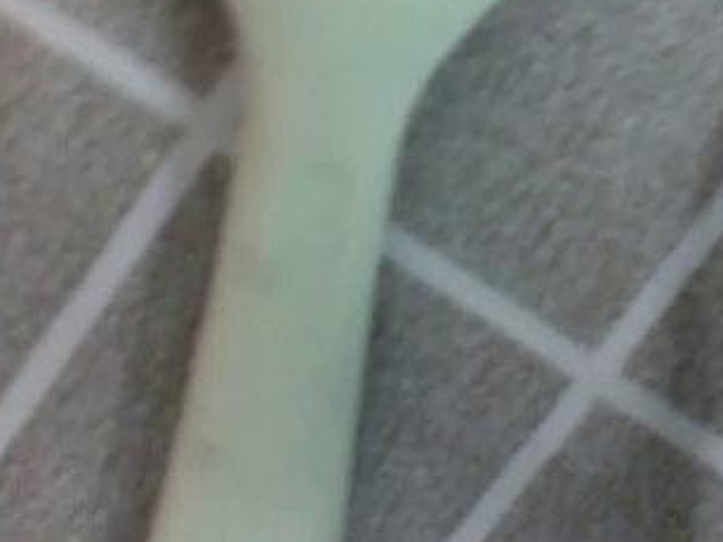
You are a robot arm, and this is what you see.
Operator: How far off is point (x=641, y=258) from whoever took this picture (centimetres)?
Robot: 11.9 cm, roughly.
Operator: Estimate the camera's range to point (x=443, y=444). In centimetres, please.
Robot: 12.4 cm.
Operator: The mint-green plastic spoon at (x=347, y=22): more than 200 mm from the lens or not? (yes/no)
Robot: No
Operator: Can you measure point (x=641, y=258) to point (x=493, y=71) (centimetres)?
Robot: I'd say 2.1 cm.
